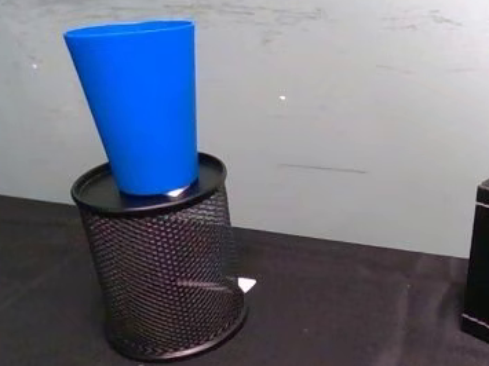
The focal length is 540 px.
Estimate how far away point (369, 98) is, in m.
0.645
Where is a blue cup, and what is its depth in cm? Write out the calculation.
Position in the image: (134, 68)
Edges: (89, 109), (194, 106)
Size in the image = √((194 - 89)² + (109 - 106)²) = 105 px
Real size ≈ 5.1 cm
Distance = focal length × real size / size in the image = 540 × 5.1 / 105 = 26.2 cm
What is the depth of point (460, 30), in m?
0.574
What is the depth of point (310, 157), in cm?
71.3
